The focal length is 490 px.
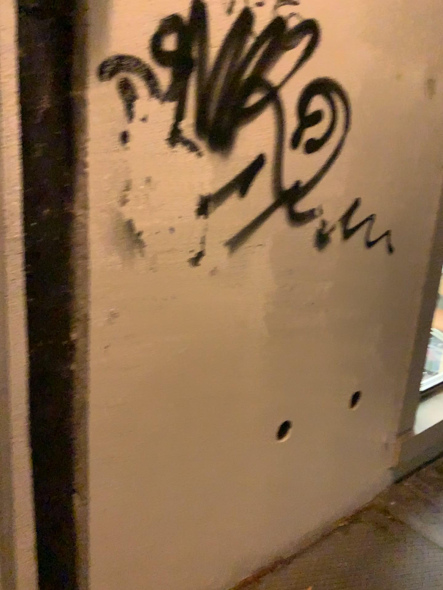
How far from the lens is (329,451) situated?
5.83ft

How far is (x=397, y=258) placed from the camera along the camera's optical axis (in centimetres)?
175

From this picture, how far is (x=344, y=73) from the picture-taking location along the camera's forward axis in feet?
4.35

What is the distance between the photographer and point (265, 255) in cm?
130

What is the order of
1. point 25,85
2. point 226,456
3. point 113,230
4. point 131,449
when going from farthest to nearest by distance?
point 226,456
point 131,449
point 113,230
point 25,85

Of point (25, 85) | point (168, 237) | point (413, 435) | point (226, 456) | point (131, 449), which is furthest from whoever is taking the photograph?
point (413, 435)

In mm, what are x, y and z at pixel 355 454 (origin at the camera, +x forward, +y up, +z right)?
(1911, -643, 522)

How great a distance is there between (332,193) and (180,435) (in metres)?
0.79

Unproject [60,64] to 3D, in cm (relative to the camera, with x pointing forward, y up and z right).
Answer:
(88, 40, -29)

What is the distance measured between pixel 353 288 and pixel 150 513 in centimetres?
92

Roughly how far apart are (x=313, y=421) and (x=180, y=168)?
3.29ft

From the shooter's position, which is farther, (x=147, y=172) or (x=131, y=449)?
(x=131, y=449)

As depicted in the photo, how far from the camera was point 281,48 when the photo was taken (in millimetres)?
1160

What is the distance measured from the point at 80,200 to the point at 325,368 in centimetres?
100

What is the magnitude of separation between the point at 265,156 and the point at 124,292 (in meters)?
0.49

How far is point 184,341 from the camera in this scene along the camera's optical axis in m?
1.19

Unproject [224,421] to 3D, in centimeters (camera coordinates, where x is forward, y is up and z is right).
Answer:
(136, -37, 1)

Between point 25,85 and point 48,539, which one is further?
point 48,539

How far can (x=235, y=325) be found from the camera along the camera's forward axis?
1288 millimetres

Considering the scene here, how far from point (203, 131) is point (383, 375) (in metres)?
1.26

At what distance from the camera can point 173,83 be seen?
3.38 ft

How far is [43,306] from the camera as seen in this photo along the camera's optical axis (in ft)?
3.16

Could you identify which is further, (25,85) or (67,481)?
(67,481)
